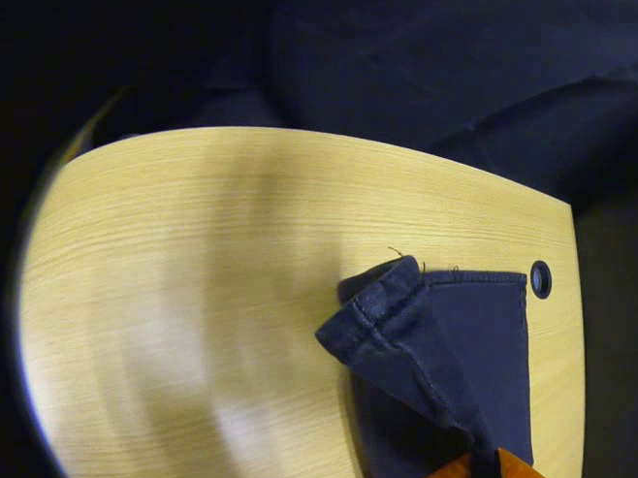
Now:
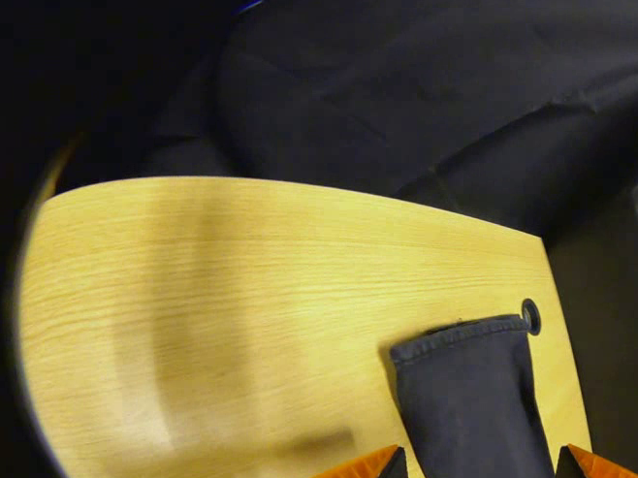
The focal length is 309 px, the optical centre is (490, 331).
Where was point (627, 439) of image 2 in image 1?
[619, 425]
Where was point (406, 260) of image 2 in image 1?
[410, 205]
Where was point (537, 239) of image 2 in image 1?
[566, 205]
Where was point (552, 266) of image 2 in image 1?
[576, 234]
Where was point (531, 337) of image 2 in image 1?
[534, 299]
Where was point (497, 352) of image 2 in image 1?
[492, 309]
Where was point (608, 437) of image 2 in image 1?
[600, 420]
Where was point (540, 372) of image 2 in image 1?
[539, 337]
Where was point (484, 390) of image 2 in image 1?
[468, 344]
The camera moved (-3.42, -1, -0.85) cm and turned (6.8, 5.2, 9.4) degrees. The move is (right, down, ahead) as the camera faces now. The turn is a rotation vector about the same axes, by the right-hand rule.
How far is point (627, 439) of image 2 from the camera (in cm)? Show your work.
Same point in image 1: (619, 425)
Lens distortion: too large to triangulate
Depth ~ 48.5 cm
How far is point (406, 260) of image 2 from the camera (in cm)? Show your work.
Same point in image 1: (410, 205)
Lens distortion: too large to triangulate
Depth ~ 24.4 cm
